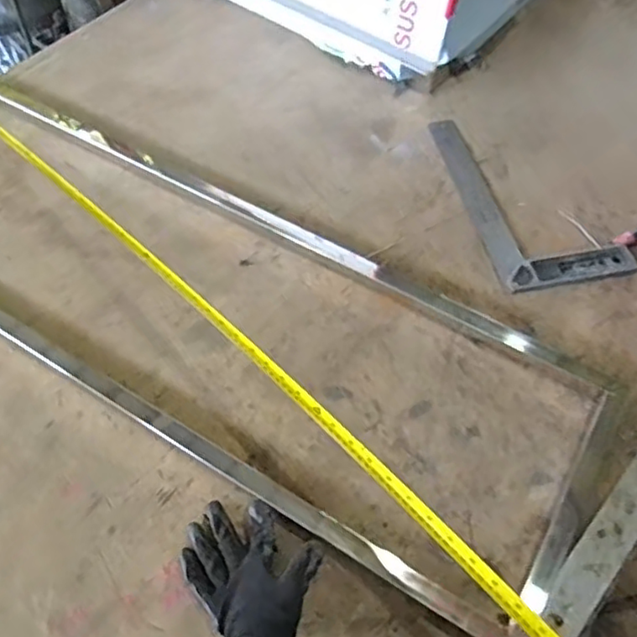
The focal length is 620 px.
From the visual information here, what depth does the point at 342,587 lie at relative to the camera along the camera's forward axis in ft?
2.235

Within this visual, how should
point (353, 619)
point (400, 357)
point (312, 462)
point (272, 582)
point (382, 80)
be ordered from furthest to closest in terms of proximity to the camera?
point (382, 80)
point (400, 357)
point (312, 462)
point (353, 619)
point (272, 582)

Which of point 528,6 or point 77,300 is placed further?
point 528,6

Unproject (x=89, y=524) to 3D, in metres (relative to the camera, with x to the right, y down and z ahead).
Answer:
(-0.267, 0.240, 0.681)

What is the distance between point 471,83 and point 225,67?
43.2 cm

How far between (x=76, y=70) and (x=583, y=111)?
88.2cm

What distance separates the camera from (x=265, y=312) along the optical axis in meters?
0.851

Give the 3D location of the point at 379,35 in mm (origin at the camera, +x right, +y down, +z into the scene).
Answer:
(97, -475, 1094)

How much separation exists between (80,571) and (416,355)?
0.492 meters

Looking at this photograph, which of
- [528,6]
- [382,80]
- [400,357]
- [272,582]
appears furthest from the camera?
[528,6]

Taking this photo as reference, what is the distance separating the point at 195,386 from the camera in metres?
0.786

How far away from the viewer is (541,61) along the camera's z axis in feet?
3.916

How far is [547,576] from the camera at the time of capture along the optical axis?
74.3cm

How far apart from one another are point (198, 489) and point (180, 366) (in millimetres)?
167

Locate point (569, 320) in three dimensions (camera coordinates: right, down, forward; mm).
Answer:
(335, 5, 892)

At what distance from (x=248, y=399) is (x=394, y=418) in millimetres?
184

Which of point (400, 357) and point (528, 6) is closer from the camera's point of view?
point (400, 357)

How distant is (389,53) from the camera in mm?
1100

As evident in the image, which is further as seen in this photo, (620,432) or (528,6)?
(528,6)

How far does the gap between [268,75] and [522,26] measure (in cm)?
49.5

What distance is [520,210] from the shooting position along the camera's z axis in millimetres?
990

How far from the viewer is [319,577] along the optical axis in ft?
2.237

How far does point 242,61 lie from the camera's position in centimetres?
113.3
